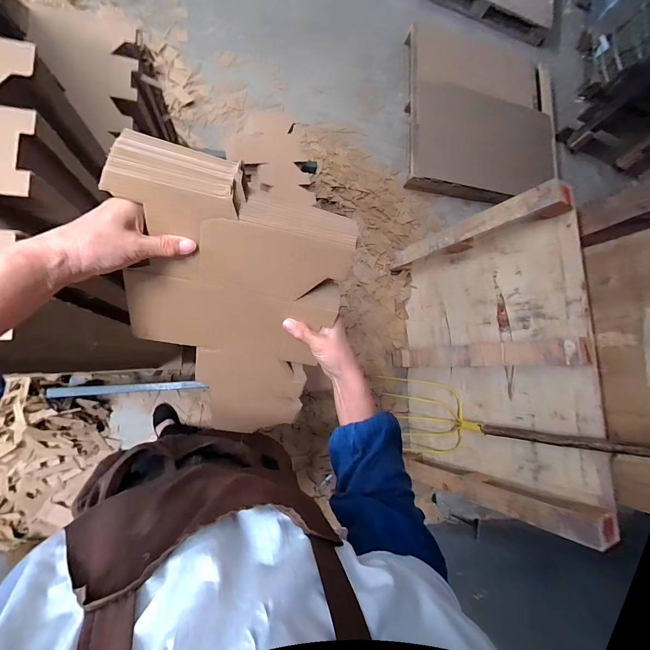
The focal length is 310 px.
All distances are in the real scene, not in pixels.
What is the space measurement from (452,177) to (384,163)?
1.219 ft

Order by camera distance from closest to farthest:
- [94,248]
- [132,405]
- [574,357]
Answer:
[94,248] < [574,357] < [132,405]

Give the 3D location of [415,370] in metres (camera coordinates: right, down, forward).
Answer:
(0.453, 0.227, 1.564)

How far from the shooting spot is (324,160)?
1613 mm

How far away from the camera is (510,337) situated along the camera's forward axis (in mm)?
1237

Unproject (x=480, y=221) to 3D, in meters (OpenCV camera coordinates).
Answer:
(0.592, -0.394, 1.196)

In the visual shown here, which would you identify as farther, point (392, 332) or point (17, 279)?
point (392, 332)

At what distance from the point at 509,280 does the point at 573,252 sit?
220 millimetres

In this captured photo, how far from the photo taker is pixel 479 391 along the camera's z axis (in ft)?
4.388

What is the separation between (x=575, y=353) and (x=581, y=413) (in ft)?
0.700

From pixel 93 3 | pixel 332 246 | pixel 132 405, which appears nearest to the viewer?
pixel 332 246

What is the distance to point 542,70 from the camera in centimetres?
176.9

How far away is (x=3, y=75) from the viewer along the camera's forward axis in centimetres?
39.5

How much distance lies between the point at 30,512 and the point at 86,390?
48.0 cm

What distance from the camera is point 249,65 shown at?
1625mm

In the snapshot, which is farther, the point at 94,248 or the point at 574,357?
the point at 574,357

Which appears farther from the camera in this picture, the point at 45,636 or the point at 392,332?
the point at 392,332

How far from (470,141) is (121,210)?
6.284 feet

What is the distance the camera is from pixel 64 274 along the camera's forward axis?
0.913 ft

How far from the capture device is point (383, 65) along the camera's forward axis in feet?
5.871

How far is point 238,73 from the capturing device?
5.279 feet

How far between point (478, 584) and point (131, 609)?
1804 millimetres

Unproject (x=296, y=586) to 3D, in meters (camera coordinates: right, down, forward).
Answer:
(-0.021, 0.194, 0.232)
